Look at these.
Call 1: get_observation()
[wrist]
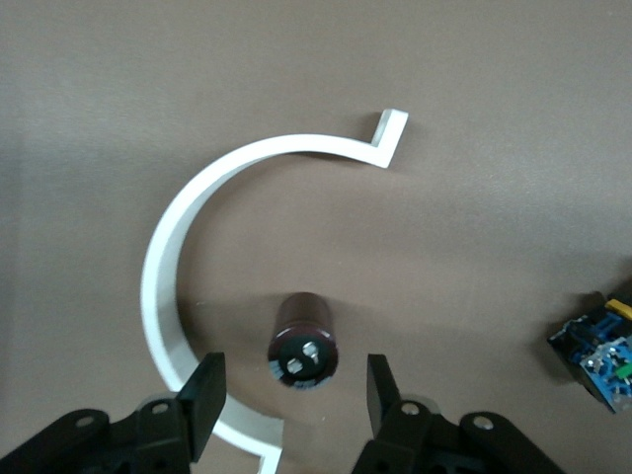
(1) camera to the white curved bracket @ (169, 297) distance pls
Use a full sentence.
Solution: The white curved bracket @ (169, 297) has a depth from the camera of 18.3 cm.
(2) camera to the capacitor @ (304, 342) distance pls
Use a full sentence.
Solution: In this image, the depth of the capacitor @ (304, 342) is roughly 15.3 cm.
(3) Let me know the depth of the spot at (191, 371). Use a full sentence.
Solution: In camera coordinates, the spot at (191, 371) has a depth of 18.7 cm.
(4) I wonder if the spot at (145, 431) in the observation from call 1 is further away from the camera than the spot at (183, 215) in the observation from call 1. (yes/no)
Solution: no
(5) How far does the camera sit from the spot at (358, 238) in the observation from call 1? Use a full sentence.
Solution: The distance between the lens and the spot at (358, 238) in the observation from call 1 is 19.4 cm.
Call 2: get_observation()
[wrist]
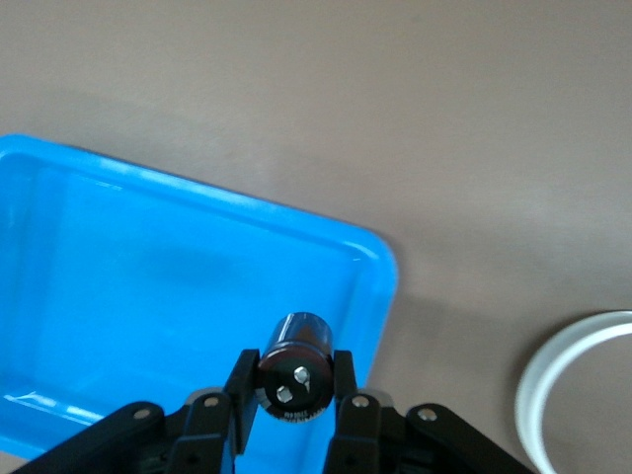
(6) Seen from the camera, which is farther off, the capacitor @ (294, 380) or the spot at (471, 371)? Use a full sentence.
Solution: Seen from the camera, of the capacitor @ (294, 380) and the spot at (471, 371) the further one is the spot at (471, 371).
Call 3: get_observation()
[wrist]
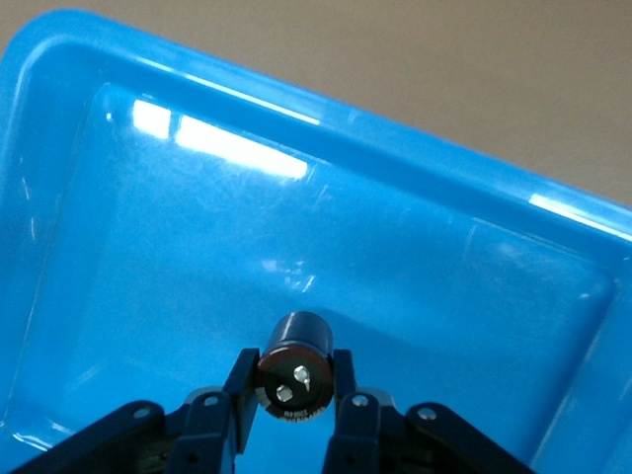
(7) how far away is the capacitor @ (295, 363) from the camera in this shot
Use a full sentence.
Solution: Seen from the camera, the capacitor @ (295, 363) lies at a depth of 15.3 cm.
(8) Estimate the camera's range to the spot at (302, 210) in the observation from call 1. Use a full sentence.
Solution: Relative to the camera, the spot at (302, 210) in the observation from call 1 sits at a depth of 19.1 cm.
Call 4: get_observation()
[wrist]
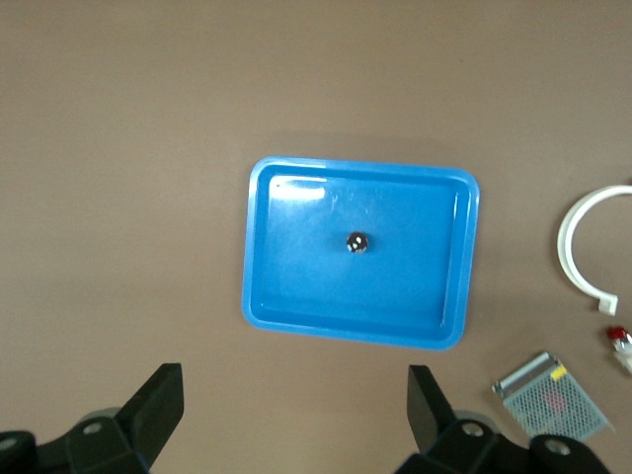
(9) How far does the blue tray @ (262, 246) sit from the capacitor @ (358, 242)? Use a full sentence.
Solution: The direct distance between the capacitor @ (358, 242) and the blue tray @ (262, 246) works out to 15.7 cm.
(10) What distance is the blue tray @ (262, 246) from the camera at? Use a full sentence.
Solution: The depth at the blue tray @ (262, 246) is 60.1 cm.
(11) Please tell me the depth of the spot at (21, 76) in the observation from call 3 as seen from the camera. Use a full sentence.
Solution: The camera sees the spot at (21, 76) in the observation from call 3 at a depth of 16.9 cm.
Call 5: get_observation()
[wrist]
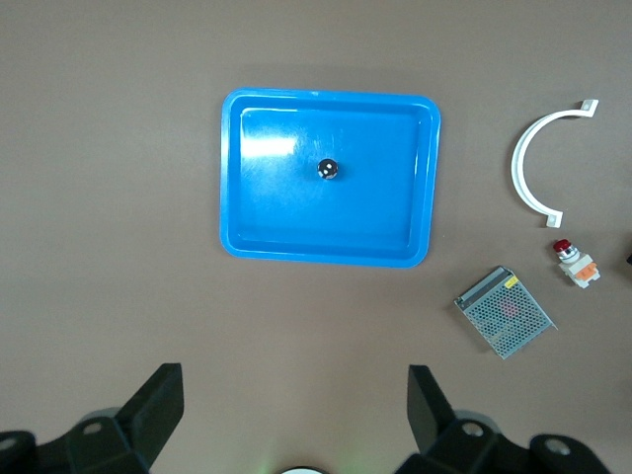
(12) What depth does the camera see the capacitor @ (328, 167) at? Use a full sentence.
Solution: Relative to the camera, the capacitor @ (328, 167) sits at a depth of 56.9 cm.
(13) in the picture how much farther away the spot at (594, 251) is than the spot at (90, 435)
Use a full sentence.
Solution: Along the optical axis, the spot at (594, 251) is offset behind the spot at (90, 435) by 52.2 cm.
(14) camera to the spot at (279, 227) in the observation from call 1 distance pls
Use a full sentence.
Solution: The camera is separated from the spot at (279, 227) in the observation from call 1 by 19.2 cm.
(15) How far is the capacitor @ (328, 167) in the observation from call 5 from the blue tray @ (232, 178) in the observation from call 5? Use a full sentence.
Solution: The estimated distance from the blue tray @ (232, 178) in the observation from call 5 to the capacitor @ (328, 167) in the observation from call 5 is 15.9 cm.
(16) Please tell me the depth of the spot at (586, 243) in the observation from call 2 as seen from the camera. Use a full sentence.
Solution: The spot at (586, 243) in the observation from call 2 sits 29.2 cm from the camera.
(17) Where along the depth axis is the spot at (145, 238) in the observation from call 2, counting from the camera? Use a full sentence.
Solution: The spot at (145, 238) in the observation from call 2 has a depth from the camera of 31.6 cm.
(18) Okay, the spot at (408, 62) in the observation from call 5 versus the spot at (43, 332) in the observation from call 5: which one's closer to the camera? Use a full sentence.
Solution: Of the spot at (408, 62) in the observation from call 5 and the spot at (43, 332) in the observation from call 5, nearest the camera position is the spot at (408, 62) in the observation from call 5.
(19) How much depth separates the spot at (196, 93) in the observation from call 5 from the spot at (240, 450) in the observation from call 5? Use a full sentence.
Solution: The extra depth of the spot at (240, 450) in the observation from call 5 over the spot at (196, 93) in the observation from call 5 is 10.1 cm.
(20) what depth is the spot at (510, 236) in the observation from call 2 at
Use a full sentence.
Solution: The spot at (510, 236) in the observation from call 2 lies at roughly 29.5 cm from the camera.
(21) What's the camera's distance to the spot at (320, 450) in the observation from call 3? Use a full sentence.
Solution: The z-distance from the camera to the spot at (320, 450) in the observation from call 3 is 21.2 cm.
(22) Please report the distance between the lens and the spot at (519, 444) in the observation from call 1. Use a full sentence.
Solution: The depth at the spot at (519, 444) in the observation from call 1 is 9.6 cm.
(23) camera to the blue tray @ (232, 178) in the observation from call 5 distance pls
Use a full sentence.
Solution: The camera is separated from the blue tray @ (232, 178) in the observation from call 5 by 61.3 cm.
